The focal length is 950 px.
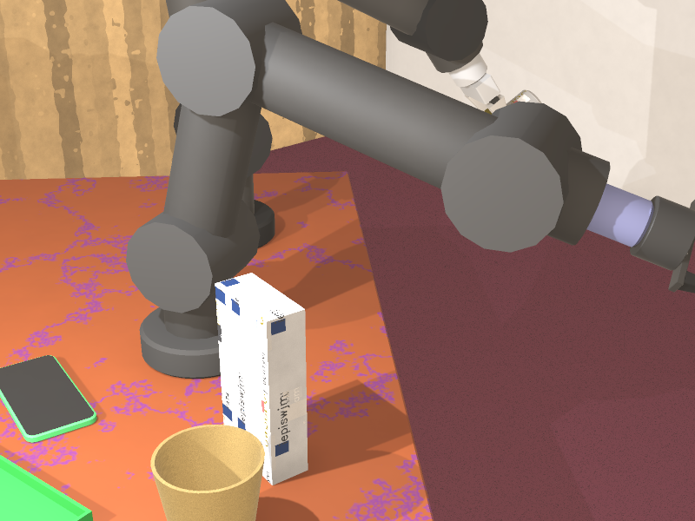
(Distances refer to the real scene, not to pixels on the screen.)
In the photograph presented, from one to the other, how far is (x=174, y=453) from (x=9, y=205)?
0.83 metres

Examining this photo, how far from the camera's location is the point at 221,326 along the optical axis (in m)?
0.86

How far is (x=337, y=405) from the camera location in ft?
3.17

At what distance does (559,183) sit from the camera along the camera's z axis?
754 millimetres

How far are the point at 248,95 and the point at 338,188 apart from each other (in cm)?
68.5

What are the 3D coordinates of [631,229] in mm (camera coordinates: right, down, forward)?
(239, -26, 798)

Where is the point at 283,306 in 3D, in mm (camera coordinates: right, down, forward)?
(-54, 39, 804)

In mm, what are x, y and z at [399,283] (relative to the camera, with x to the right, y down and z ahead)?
(147, 65, 2697)

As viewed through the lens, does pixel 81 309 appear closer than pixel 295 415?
No

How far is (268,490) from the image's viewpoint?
84.6 cm

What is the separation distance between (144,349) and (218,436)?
0.27 meters

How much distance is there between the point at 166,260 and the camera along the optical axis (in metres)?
0.97

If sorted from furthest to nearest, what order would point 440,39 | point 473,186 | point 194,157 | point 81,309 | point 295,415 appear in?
1. point 440,39
2. point 81,309
3. point 194,157
4. point 295,415
5. point 473,186

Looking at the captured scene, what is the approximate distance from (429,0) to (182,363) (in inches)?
25.35

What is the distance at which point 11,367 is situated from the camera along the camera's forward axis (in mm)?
1017

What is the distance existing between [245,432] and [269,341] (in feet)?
0.25

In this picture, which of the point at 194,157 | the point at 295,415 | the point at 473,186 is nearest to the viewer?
the point at 473,186

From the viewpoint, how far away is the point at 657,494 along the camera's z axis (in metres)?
1.85

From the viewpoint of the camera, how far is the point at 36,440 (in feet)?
2.98

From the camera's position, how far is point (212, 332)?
3.356 feet

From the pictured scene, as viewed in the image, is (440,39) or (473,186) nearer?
(473,186)

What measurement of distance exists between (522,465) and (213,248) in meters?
1.18
